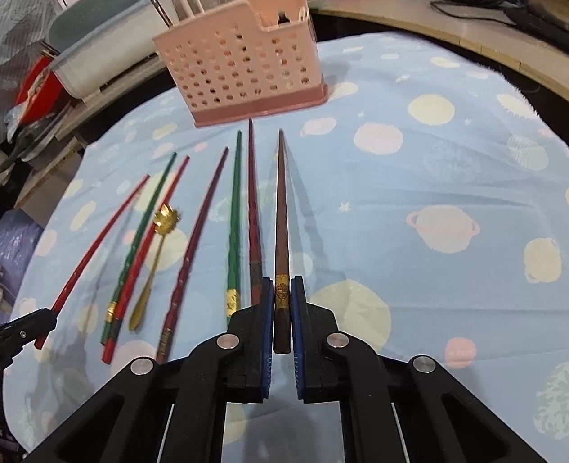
Operator: From where the camera sits, does point (94, 363) lie nearer than point (81, 326)?
Robot: Yes
Operator: What's the depth to point (271, 449)? Report lengths in centimeters.
Robot: 11.7 cm
Operator: Which is the closer of the two, point (200, 383) or point (271, 152)?
Robot: Point (200, 383)
Operator: Give an estimate of the distance between point (200, 383) and point (94, 363). Report lengths in centimeters.
Robot: 19.4 cm
Operator: Estimate the distance between the camera and point (426, 159). Report lengths in centimeters.
Robot: 20.9 cm
